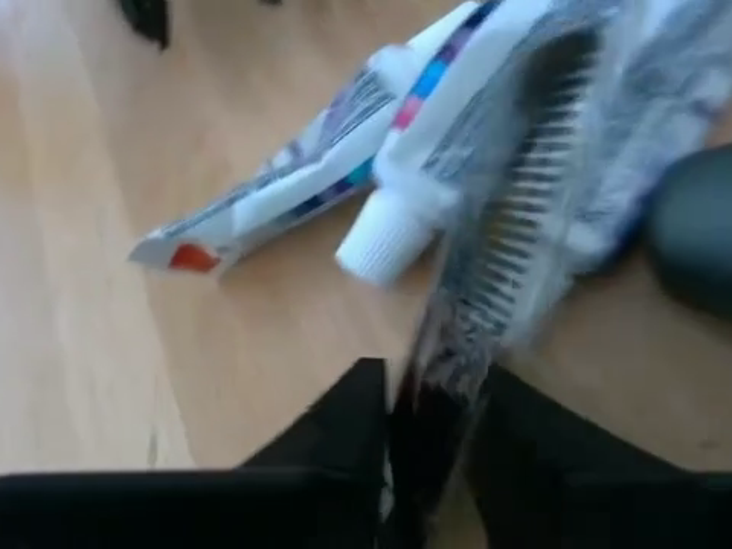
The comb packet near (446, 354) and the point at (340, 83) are 0.08 m apart.
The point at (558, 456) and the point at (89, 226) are 0.17 m apart.
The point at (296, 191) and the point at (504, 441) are 0.07 m apart.
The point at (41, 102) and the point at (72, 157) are 0.04 m apart.
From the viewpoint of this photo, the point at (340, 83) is 0.13 m away.
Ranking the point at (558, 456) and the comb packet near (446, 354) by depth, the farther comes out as the comb packet near (446, 354).
